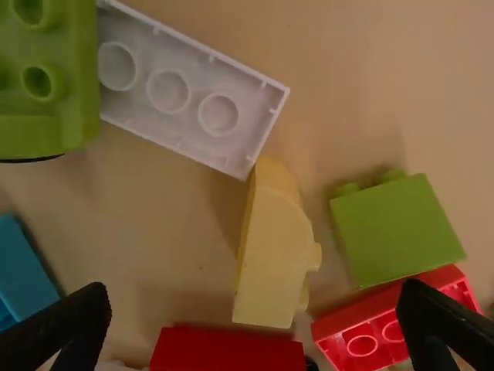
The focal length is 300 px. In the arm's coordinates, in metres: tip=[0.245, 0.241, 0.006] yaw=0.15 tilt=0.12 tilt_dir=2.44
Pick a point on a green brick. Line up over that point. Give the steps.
Green brick: at (396, 227)
Where the gripper would land: (255, 297)
Gap right in the picture ≈ 0.044 m
Gap up in the picture ≈ 0.020 m
Picture right, in the arm's axes = (cos(yaw), sin(yaw)) = (cos(0.15), sin(0.15)) = (0.989, 0.149)
Picture up, in the arm's axes = (-sin(yaw), cos(yaw)) = (-0.149, 0.989)
Move = gap right * picture right + gap up * picture up = 0.044 * (0.989, 0.149) + 0.020 * (-0.149, 0.989) = (0.041, 0.026) m
New position = tip + move = (0.245, 0.241) + (0.041, 0.026) = (0.286, 0.267) m
Length of the move = sqrt(0.041^2 + 0.026^2) = 0.049 m
Lined up before moving (within 0.02 m)? 0.049 >= 0.02, so no
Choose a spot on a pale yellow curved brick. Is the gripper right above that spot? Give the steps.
Pale yellow curved brick: at (271, 251)
Where the gripper would land: (255, 297)
Gap right in the picture ≈ 0.005 m
Gap up in the picture ≈ 0.017 m
Picture right, in the arm's axes = (cos(yaw), sin(yaw)) = (cos(0.15), sin(0.15)) = (0.989, 0.149)
Picture up, in the arm's axes = (-sin(yaw), cos(yaw)) = (-0.149, 0.989)
Move = gap right * picture right + gap up * picture up = 0.005 * (0.989, 0.149) + 0.017 * (-0.149, 0.989) = (0.002, 0.018) m
New position = tip + move = (0.245, 0.241) + (0.002, 0.018) = (0.247, 0.259) m
Length of the move = sqrt(0.002^2 + 0.018^2) = 0.018 m
Lined up (within 0.02 m)? 0.018 < 0.02, so yes
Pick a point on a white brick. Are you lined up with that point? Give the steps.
White brick: at (181, 90)
Where the gripper would land: (255, 297)
Gap right in the picture ≈ -0.022 m
Gap up in the picture ≈ 0.061 m
Picture right, in the arm's axes = (cos(yaw), sin(yaw)) = (cos(0.15), sin(0.15)) = (0.989, 0.149)
Picture up, in the arm's axes = (-sin(yaw), cos(yaw)) = (-0.149, 0.989)
Move = gap right * picture right + gap up * picture up = -0.022 * (0.989, 0.149) + 0.061 * (-0.149, 0.989) = (-0.031, 0.057) m
New position = tip + move = (0.245, 0.241) + (-0.031, 0.057) = (0.214, 0.298) m
Length of the move = sqrt((-0.031)^2 + 0.057^2) = 0.065 m
Lined up (within 0.02 m)? 0.065 >= 0.02, so no
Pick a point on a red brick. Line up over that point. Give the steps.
Red brick: at (227, 349)
Where the gripper would land: (255, 297)
Gap right in the picture ≈ -0.014 m
Gap up in the picture ≈ -0.048 m
Picture right, in the arm's axes = (cos(yaw), sin(yaw)) = (cos(0.15), sin(0.15)) = (0.989, 0.149)
Picture up, in the arm's axes = (-sin(yaw), cos(yaw)) = (-0.149, 0.989)
Move = gap right * picture right + gap up * picture up = -0.014 * (0.989, 0.149) + (-0.048) * (-0.149, 0.989) = (-0.007, -0.050) m
New position = tip + move = (0.245, 0.241) + (-0.007, -0.050) = (0.238, 0.191) m
Length of the move = sqrt((-0.007)^2 + (-0.050)^2) = 0.050 m
Lined up before moving (within 0.02 m)? 0.050 >= 0.02, so no
